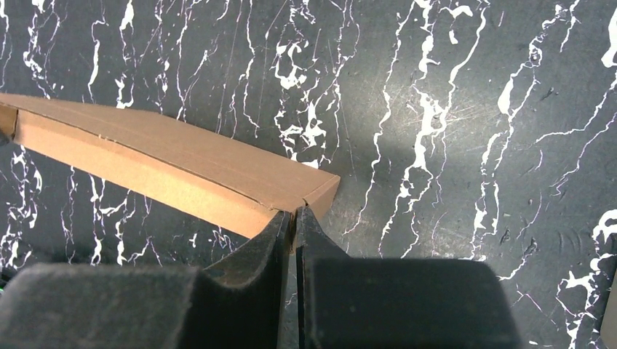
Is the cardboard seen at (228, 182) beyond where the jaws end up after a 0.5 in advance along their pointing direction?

Yes

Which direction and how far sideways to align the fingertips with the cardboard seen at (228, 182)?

Left 1.4 in

